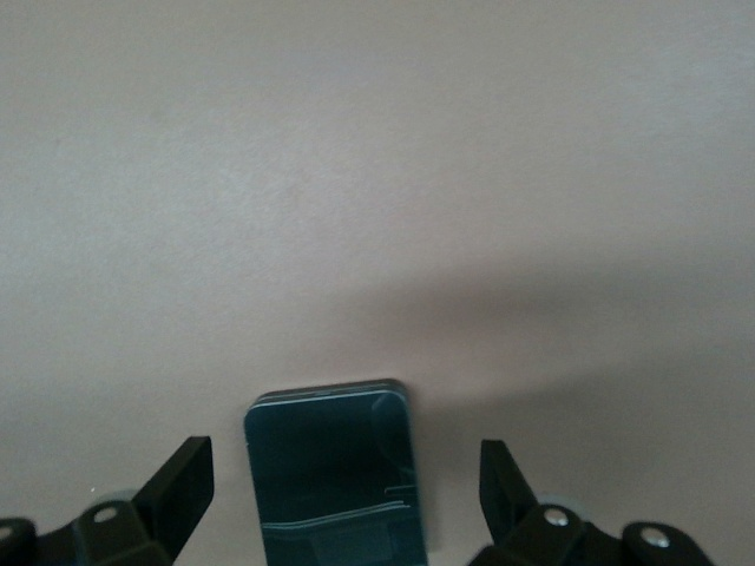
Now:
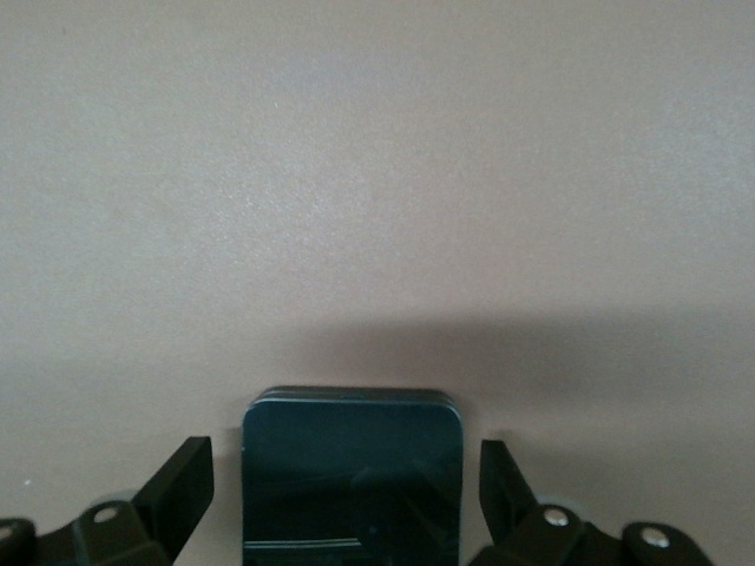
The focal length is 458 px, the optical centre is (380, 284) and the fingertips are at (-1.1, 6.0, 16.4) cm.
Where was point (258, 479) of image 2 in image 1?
[266, 471]
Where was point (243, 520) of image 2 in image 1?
[258, 506]
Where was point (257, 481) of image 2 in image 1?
[266, 473]
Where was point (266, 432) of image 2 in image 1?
[265, 430]
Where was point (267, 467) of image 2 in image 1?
[271, 461]
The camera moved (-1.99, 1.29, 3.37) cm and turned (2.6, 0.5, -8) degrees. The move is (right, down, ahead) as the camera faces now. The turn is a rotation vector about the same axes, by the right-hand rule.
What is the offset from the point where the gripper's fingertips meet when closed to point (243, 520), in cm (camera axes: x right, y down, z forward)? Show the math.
Same point in image 1: (258, 506)
Lens distortion: small
Without the rotation = (258, 506) rotated by (-2.6, -0.5, 8) degrees = (219, 513)
Parallax in x = 219 - 243 = -24 px
Pixels from centre = 219 - 380 = -161 px
Depth = (focal length * move right - pixels from centre * move ahead) / parallax = (458 * (-1.99) - (-161) * 3.37) / (-24) = (-911.42 - (-542.57)) / (-24) = -368.85 / (-24) = 15.4 cm
Right of the camera = (x - centre x) * depth / focal length = (243 - 380) * 15.4 / 458 = -4.6 cm
Down from the camera = (y - centre y) * depth / focal length = (520 - 284) * 15.4 / 458 = 7.9 cm
From the fingertips = (right, down, depth) - fingertips = (-4.6, 7.9, 15.4) - (-1.1, 6.0, 16.4) = (-3.5, 1.9, -1.0) cm
Between the fingers? no
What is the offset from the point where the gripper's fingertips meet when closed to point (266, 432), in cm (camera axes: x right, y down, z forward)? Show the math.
Same point in image 1: (265, 430)
Lens distortion: small
Without the rotation = (265, 430) rotated by (-2.6, -0.5, 8) degrees = (238, 435)
Parallax in x = 238 - 266 = -28 px
Pixels from centre = 238 - 380 = -142 px
Depth = (focal length * move right - pixels from centre * move ahead) / parallax = (458 * (-1.99) - (-142) * 3.37) / (-28) = (-911.42 - (-478.54)) / (-28) = -432.88 / (-28) = 15.5 cm
Right of the camera = (x - centre x) * depth / focal length = (266 - 380) * 15.5 / 458 = -3.9 cm
Down from the camera = (y - centre y) * depth / focal length = (432 - 284) * 15.5 / 458 = 5.0 cm
From the fingertips = (right, down, depth) - fingertips = (-3.9, 5.0, 15.5) - (-1.1, 6.0, 16.4) = (-2.8, -1.0, -0.9) cm
Between the fingers? maybe
